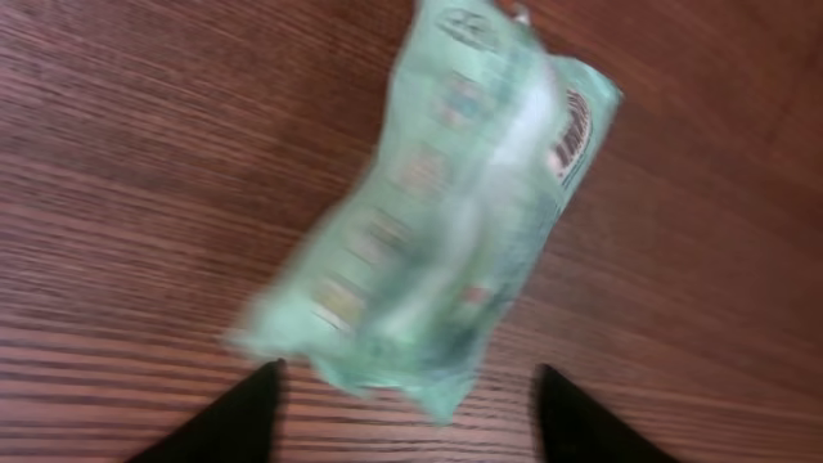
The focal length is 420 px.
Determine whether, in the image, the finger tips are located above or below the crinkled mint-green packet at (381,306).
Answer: below
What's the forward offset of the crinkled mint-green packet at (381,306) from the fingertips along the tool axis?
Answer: 3.1 cm
